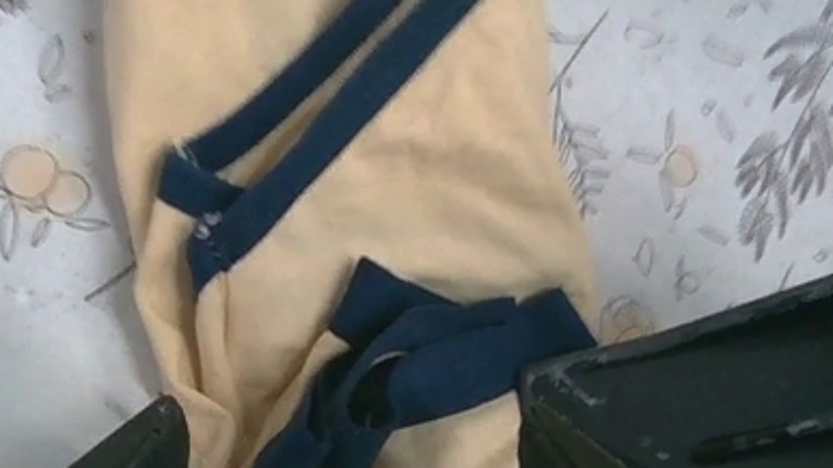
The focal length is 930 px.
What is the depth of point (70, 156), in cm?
17.2
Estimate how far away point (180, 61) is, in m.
0.163
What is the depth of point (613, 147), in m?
0.218
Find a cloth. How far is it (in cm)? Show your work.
Position in the image: (329, 54)
Edge pixels: (122, 190), (546, 119)
Size in pixels = √((546 − 122)² + (190 − 119)²) = 430 px
True size ≈ 8.2 cm
Distance from the camera = focal length × true size / size in pixels = 930 × 8.2 / 430 = 17.7 cm
